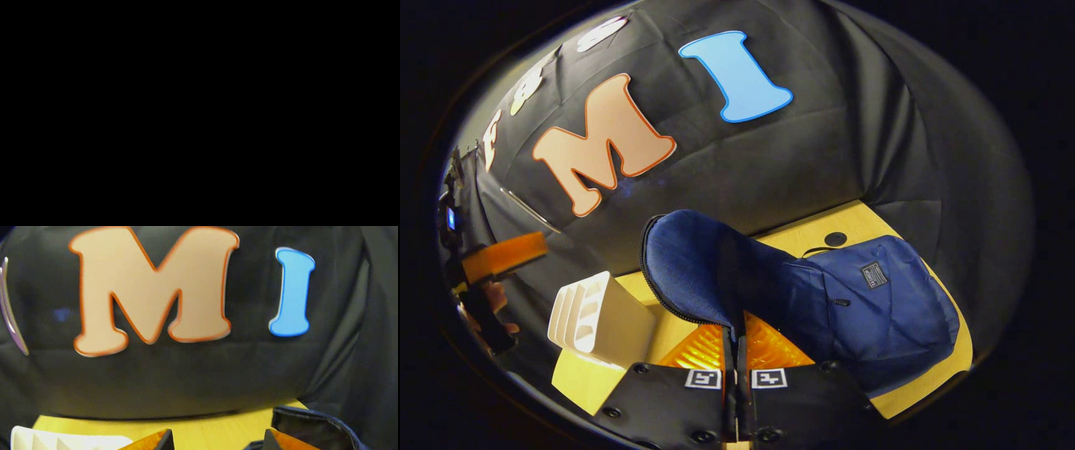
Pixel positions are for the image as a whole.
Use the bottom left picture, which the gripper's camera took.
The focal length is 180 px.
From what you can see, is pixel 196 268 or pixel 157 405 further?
pixel 157 405

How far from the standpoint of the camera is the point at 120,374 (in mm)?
425

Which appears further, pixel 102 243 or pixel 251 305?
pixel 251 305

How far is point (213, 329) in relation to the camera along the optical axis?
0.425 meters

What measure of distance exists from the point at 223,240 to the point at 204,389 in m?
0.454

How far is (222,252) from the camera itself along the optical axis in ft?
1.141

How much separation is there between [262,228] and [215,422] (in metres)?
0.696

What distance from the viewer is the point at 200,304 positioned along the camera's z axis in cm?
39.1

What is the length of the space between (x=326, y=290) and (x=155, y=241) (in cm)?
50.3

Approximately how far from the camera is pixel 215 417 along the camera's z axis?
589mm

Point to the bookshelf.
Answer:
[50, 449]

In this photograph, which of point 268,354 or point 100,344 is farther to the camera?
point 268,354

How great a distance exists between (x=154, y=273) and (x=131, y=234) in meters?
0.119

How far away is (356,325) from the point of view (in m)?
0.471

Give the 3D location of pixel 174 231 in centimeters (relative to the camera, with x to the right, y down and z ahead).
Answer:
(-6.0, -25.4, 30.9)

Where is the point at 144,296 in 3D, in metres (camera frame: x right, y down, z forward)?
(-0.115, -0.101, 0.355)

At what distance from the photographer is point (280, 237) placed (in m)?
0.360

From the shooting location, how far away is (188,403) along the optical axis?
1.700 feet
